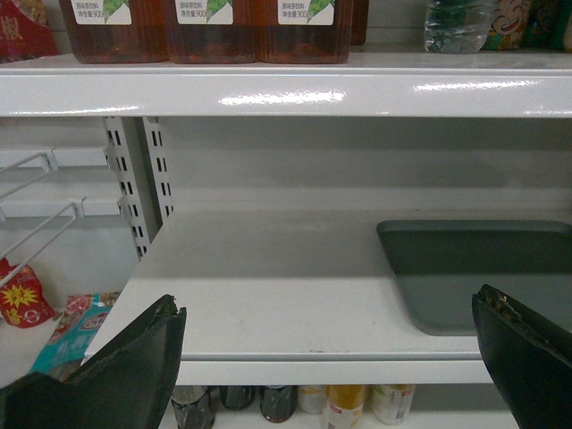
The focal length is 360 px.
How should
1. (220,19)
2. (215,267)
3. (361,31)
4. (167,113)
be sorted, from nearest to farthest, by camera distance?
(220,19) < (167,113) < (361,31) < (215,267)

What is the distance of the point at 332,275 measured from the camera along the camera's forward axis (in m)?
0.51

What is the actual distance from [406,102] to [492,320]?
0.20 meters

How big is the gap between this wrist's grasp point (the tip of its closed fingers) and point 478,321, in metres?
0.04

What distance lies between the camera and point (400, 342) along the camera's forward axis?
41.0cm

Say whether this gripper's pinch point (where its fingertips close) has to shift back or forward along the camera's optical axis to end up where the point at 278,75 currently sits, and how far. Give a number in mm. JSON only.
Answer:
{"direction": "forward", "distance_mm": 156}

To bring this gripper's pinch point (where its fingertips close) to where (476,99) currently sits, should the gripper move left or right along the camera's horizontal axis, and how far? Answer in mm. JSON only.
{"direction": "right", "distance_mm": 120}

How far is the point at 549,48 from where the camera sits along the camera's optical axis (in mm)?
417

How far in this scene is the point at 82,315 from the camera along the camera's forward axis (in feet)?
2.33

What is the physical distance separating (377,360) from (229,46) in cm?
34.3

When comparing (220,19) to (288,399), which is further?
(288,399)

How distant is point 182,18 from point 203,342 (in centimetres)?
32.7

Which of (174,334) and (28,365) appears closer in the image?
(174,334)

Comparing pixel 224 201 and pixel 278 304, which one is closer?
pixel 278 304

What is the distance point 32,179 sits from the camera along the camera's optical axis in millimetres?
606

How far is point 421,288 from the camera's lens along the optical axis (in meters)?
0.48

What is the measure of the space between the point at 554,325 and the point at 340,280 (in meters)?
0.43

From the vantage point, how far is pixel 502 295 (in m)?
0.09

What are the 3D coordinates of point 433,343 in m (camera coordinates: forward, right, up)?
(0.408, 0.158, -0.138)

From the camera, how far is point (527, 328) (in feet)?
0.27

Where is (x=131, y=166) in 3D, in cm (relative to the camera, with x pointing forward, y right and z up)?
(62.7, -28.2, 9.7)

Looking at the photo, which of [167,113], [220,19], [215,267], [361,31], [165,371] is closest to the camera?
[165,371]

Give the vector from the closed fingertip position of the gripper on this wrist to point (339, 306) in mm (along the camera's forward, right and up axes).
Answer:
(361, 49, -84)

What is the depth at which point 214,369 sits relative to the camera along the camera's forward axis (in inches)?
15.46

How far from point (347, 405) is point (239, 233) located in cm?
31.8

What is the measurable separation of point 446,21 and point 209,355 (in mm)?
430

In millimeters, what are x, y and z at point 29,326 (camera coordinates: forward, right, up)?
(726, -535, -211)
